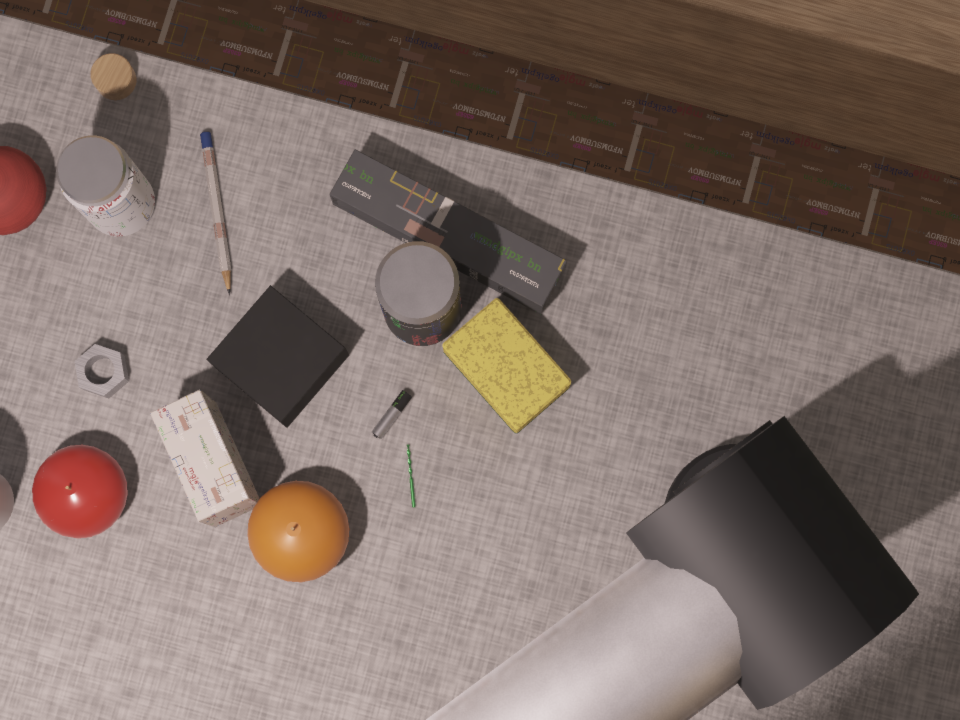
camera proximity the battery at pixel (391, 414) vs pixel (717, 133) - the battery at pixel (391, 414)
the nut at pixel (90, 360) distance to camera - 1.50 m
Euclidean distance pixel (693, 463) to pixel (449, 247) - 0.27 m
